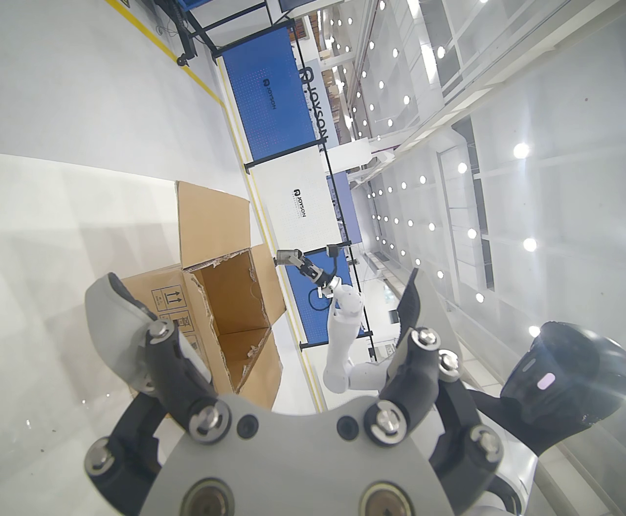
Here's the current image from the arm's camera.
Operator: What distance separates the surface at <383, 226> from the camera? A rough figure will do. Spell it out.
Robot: Twenty-four feet.
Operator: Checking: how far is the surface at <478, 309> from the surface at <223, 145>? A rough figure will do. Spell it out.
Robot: Twenty feet.
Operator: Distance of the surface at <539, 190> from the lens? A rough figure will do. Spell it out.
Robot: Eleven feet.
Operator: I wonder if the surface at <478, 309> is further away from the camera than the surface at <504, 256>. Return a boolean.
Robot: True
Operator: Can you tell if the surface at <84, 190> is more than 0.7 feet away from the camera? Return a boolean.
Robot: True
